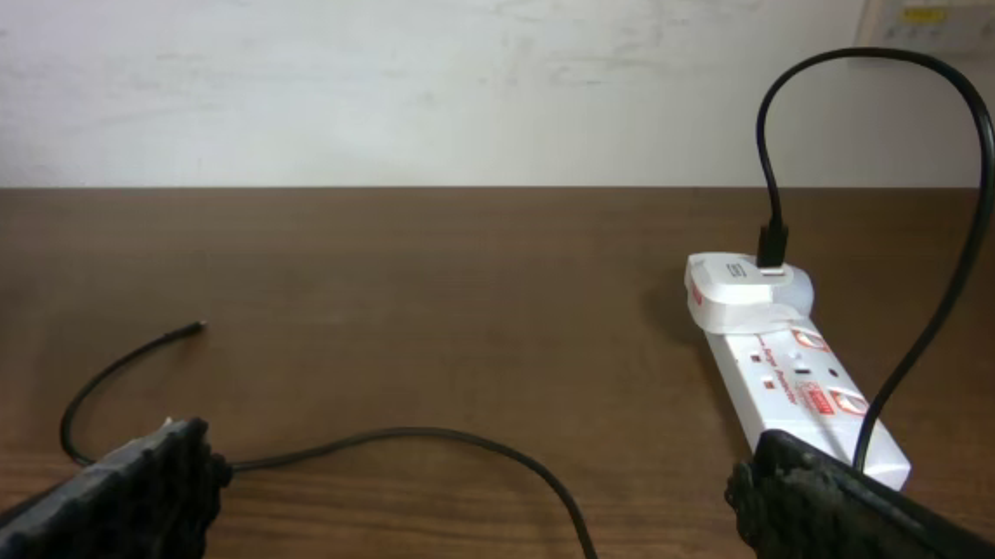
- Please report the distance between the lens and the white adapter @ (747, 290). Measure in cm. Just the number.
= 34.3
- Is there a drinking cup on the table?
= No, there isn't one.
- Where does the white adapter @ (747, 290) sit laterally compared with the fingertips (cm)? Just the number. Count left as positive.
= -15.9
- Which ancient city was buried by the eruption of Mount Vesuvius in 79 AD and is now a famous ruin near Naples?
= Pompeii
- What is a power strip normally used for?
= It is used to plug several electrical devices into one wall outlet.
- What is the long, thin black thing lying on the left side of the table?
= It is a black cable.
